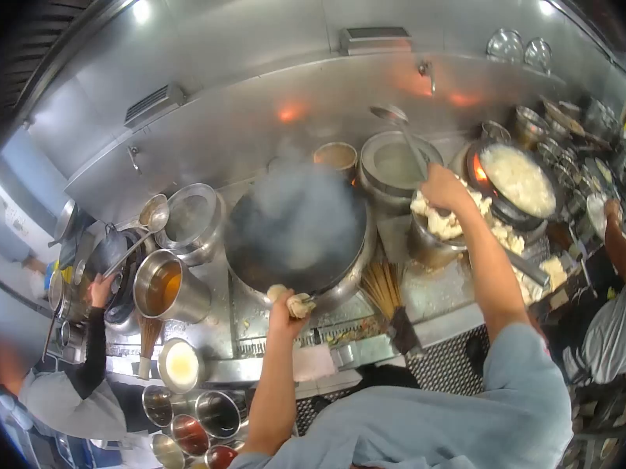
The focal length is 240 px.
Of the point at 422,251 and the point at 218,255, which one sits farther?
the point at 218,255

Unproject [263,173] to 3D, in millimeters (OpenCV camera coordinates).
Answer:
(-173, -210, 803)

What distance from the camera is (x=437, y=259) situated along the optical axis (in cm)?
65.7

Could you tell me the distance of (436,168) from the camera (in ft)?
1.202

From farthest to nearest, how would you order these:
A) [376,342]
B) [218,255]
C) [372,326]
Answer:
1. [218,255]
2. [372,326]
3. [376,342]

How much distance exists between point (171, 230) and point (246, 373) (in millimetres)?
632

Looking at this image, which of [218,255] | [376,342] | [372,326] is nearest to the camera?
[376,342]

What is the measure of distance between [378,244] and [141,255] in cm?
97.0

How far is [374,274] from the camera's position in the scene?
0.697 meters

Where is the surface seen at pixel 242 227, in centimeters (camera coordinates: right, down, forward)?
(-21.0, -2.2, 69.0)

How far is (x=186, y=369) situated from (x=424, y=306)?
31.30 inches

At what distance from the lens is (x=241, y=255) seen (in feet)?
2.233

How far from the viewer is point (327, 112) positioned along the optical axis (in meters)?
0.948

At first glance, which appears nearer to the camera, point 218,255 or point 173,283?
point 173,283

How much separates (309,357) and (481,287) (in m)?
0.506

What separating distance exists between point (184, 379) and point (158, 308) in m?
0.275

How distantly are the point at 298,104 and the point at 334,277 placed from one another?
2.420ft

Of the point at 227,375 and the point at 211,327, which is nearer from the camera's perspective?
the point at 227,375

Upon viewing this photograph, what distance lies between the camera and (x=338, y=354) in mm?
592

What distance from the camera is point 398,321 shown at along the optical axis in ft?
1.979

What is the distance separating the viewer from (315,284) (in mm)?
603

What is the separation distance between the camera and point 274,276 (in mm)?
652

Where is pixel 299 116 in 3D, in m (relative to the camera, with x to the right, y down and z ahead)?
(-0.057, -0.492, 0.918)
